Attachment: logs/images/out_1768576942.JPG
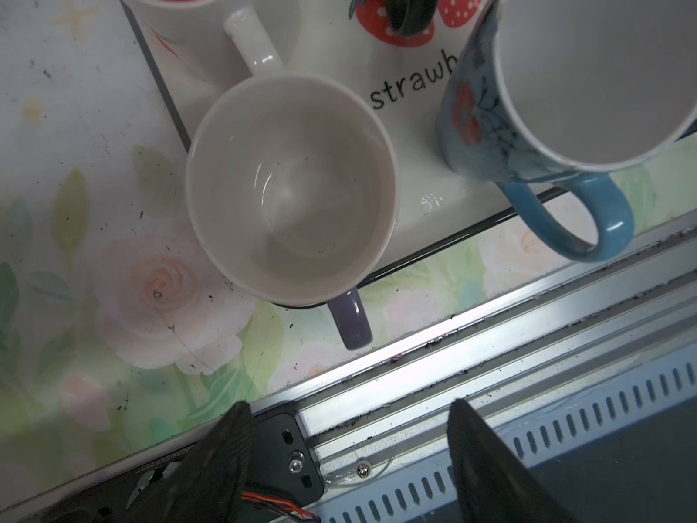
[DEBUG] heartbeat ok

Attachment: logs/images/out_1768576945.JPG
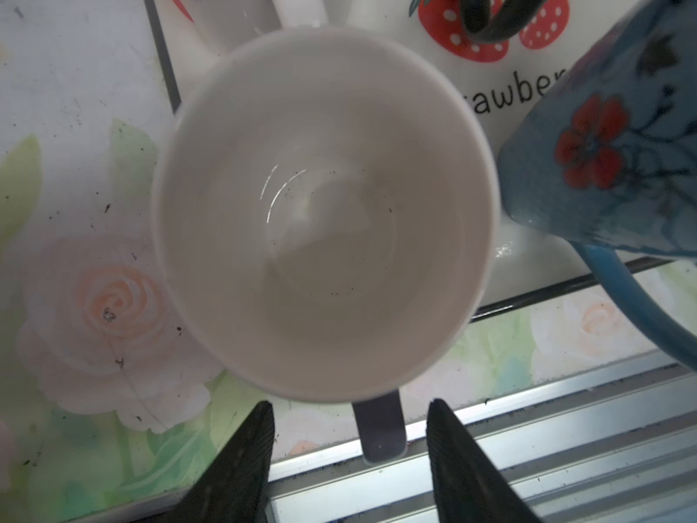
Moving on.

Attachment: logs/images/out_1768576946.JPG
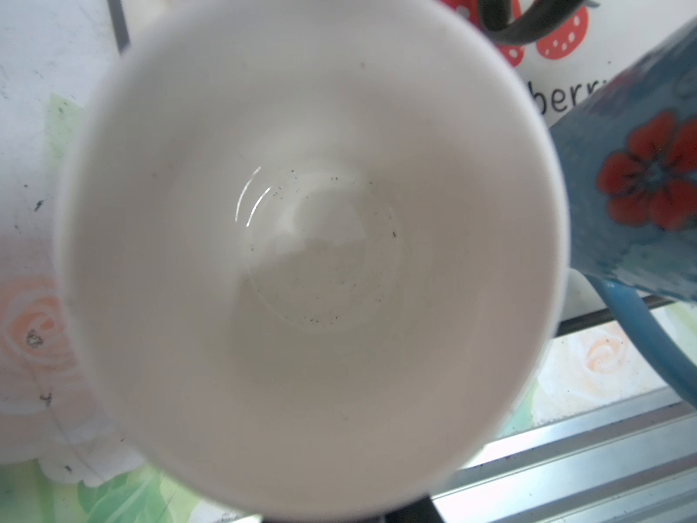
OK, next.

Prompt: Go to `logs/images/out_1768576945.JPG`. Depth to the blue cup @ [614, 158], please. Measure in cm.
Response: 7.8 cm.

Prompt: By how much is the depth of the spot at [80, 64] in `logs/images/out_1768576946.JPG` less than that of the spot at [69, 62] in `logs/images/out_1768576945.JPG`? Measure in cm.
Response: 2.8 cm.

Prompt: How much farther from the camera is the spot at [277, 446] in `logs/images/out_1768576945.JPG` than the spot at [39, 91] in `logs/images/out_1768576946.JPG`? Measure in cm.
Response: 5.1 cm.

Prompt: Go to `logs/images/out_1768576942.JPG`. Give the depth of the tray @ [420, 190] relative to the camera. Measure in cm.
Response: 20.4 cm.

